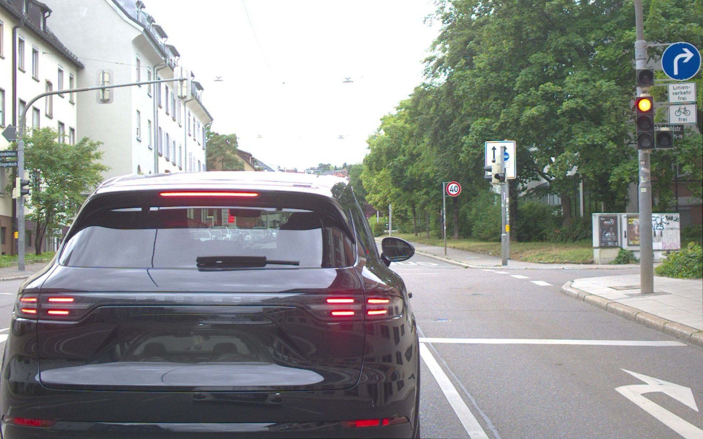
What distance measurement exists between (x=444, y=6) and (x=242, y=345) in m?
50.9

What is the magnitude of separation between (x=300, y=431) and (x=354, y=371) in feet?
1.12

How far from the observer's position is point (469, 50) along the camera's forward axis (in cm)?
5083

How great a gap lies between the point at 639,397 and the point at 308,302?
5.46 metres

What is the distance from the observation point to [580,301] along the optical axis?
20.2 metres

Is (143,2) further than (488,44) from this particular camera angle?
Yes

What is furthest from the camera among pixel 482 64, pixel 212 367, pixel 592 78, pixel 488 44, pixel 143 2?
pixel 143 2

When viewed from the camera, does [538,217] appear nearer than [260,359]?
No

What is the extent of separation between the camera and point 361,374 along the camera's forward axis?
17.5 ft

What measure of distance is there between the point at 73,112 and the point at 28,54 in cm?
938

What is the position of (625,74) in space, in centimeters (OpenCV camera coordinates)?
(914, -464, 4150)

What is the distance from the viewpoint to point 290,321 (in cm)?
535

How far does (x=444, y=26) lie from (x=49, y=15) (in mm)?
21404

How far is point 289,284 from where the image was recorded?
17.7 feet

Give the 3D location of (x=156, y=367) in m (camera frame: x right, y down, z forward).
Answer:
(-0.82, 0.64, 5.32)

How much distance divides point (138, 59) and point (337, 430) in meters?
65.0

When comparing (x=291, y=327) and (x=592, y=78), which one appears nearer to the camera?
(x=291, y=327)

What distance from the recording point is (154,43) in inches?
2786

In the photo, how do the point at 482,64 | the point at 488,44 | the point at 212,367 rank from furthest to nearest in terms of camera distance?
the point at 482,64, the point at 488,44, the point at 212,367

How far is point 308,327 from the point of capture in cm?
539

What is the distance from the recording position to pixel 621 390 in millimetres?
10537

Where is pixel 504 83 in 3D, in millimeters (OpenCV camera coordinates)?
(5419, -4552, 43674)

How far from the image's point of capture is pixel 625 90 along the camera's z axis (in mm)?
40651
